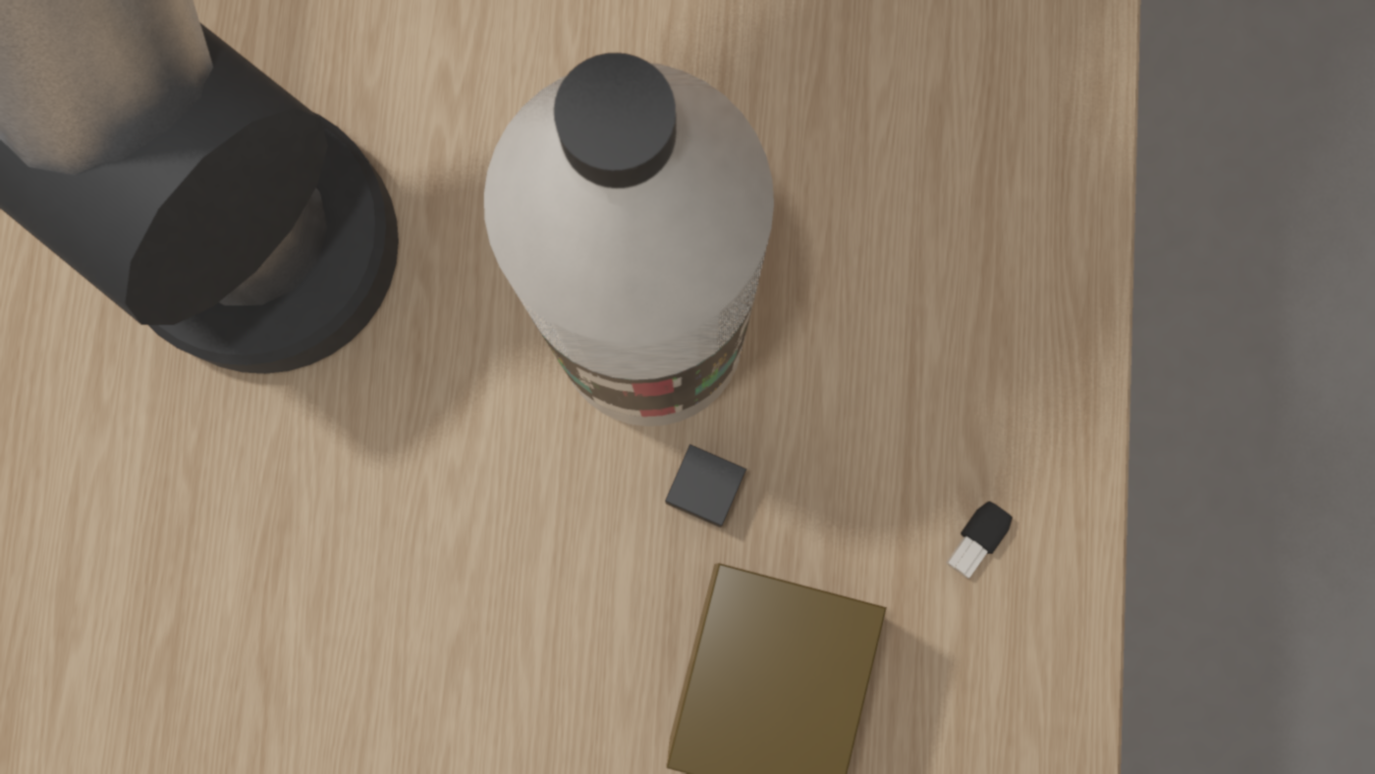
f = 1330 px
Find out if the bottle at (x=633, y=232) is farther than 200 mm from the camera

yep

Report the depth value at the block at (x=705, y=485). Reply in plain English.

The z-distance from the camera to the block at (x=705, y=485) is 595 mm.

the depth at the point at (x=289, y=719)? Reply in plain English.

The depth of the point at (x=289, y=719) is 608 mm.

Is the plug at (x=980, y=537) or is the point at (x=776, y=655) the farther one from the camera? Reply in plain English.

When the plug at (x=980, y=537) and the point at (x=776, y=655) are compared by camera distance, the farther is the plug at (x=980, y=537).

